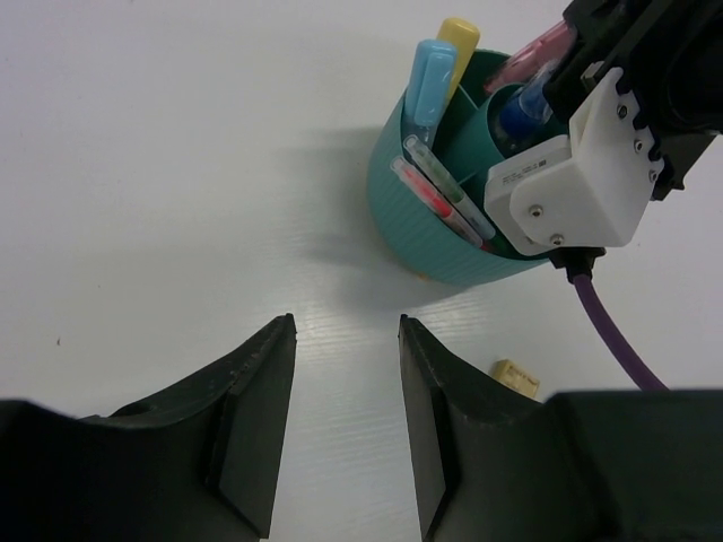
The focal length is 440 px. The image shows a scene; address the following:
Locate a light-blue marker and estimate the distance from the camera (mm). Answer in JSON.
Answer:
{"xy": [430, 80], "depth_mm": 247}

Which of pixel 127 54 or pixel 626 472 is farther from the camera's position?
pixel 127 54

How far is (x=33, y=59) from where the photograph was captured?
0.298m

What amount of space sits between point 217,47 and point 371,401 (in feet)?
0.952

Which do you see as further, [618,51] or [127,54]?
[127,54]

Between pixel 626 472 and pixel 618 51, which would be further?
pixel 618 51

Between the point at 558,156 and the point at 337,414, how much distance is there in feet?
0.695

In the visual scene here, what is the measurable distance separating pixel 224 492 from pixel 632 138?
199 mm

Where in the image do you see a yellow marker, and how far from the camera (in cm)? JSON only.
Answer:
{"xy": [456, 41], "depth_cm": 25.1}

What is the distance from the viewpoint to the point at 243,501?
8.9cm

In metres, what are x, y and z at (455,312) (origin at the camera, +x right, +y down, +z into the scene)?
(0.069, 0.032, 0.342)

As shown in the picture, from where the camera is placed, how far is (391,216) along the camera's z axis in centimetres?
28.6

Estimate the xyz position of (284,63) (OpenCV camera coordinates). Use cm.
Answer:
(-6.6, -16.7, 35.3)

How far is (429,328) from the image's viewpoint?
33.3 centimetres

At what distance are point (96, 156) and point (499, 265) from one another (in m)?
0.273

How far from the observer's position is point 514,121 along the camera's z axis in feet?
0.798

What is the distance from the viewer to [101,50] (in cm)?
31.3

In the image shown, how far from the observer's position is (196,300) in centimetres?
29.0

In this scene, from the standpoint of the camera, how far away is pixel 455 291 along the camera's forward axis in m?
0.347
